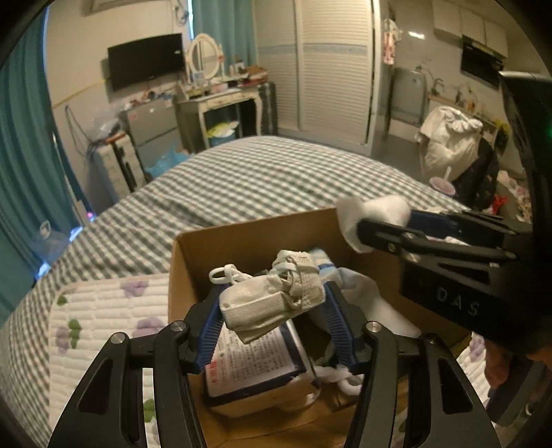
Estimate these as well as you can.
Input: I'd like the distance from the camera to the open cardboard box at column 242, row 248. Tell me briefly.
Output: Around 202 mm.
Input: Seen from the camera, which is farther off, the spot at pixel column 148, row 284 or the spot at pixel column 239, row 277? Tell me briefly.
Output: The spot at pixel column 148, row 284 is deeper.
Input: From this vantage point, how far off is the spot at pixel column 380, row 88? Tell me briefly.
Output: Estimated at 1513 mm.
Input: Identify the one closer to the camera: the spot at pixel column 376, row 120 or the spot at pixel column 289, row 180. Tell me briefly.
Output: The nearer one is the spot at pixel column 289, row 180.
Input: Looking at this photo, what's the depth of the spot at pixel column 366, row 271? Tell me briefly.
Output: About 246 mm.
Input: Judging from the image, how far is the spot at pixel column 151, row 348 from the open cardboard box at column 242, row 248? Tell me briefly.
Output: ~143 mm
